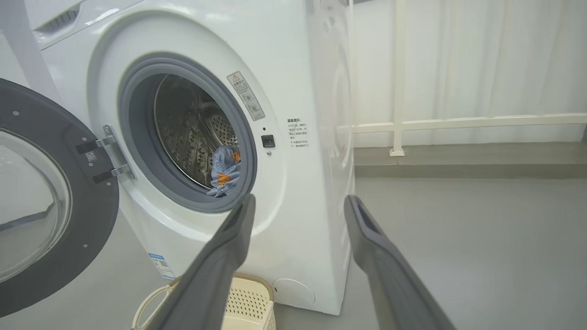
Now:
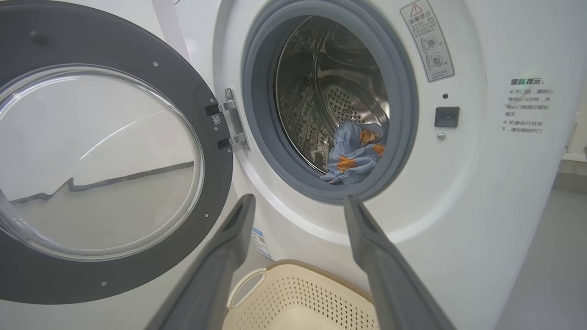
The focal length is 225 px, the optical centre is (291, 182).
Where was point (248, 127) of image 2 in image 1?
[131, 158]
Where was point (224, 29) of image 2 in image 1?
[96, 76]
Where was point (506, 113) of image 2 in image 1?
[290, 137]
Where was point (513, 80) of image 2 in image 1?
[288, 119]
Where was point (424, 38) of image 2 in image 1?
[244, 95]
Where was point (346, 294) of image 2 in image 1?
[243, 284]
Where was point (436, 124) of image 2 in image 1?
[264, 146]
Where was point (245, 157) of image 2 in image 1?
[132, 186]
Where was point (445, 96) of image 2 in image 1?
[264, 129]
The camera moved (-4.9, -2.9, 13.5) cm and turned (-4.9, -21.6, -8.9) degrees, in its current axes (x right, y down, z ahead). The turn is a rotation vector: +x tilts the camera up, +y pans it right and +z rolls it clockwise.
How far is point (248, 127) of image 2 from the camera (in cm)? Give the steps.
Same point in image 1: (131, 158)
Lens distortion: small
Without the rotation = (131, 158) rotated by (4.9, 21.6, 8.9) degrees = (240, 129)
Parallax in x = 240 - 248 = -8 px, too small to triangulate
Estimated depth: about 50.9 cm
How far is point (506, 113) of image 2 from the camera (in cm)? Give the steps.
Same point in image 1: (290, 137)
Lens distortion: too large to triangulate
Estimated depth: about 19.4 cm
